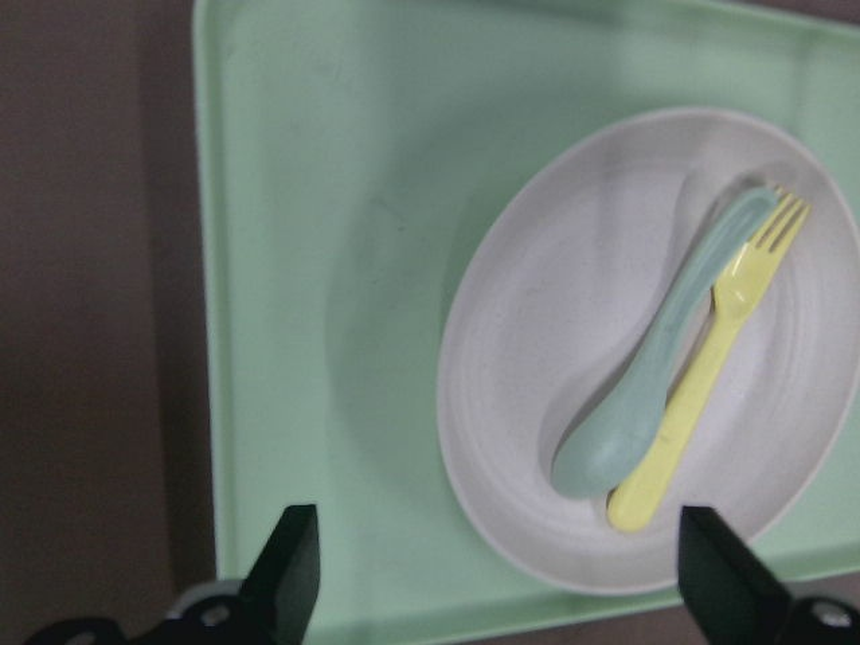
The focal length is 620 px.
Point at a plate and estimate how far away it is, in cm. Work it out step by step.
Location: (566, 282)
Opposite edges: (648, 113), (648, 589)
Span in pixels = 589 − 113 = 476 px
Physical span ≈ 21.8 cm
Depth = focal length × physical span ÷ span in pixels = 620 × 21.8 ÷ 476 = 28.4 cm
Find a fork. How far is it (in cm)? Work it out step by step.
Location: (745, 278)
Opposite edges: (617, 528), (789, 194)
Span in pixels = √((789 − 617)² + (528 − 194)²) = 376 px
Physical span ≈ 17.5 cm
Depth = focal length × physical span ÷ span in pixels = 620 × 17.5 ÷ 376 = 28.9 cm
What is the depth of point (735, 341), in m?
0.312
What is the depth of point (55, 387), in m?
0.247
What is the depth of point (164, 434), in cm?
25.8
